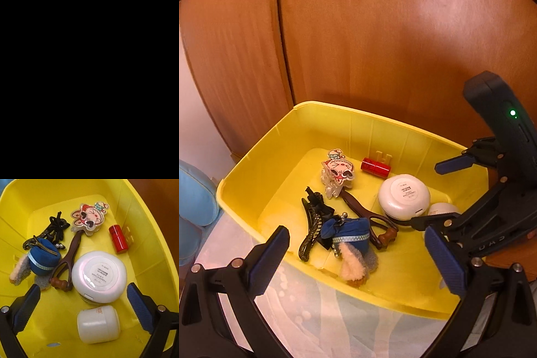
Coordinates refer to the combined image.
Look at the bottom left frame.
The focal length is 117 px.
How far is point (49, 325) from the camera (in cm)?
19.1
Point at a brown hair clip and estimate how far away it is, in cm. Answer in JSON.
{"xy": [69, 255], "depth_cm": 21.1}
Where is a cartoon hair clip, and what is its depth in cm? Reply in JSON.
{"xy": [89, 217], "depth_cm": 23.1}
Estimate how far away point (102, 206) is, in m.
0.240
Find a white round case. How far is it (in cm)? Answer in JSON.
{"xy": [99, 274], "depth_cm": 16.4}
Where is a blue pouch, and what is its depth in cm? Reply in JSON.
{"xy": [43, 259], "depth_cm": 17.4}
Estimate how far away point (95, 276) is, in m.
0.164
